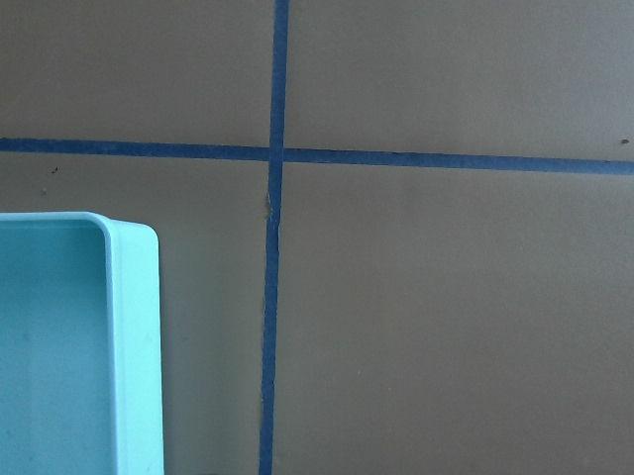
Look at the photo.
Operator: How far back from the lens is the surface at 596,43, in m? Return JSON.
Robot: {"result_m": 0.342}
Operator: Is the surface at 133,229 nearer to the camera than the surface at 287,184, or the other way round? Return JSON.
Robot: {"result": "surface at 133,229"}
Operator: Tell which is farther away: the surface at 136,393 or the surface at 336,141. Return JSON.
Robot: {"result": "surface at 336,141"}
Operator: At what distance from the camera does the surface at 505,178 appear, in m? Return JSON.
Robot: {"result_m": 0.345}
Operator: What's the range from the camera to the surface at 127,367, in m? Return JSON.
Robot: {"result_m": 0.264}
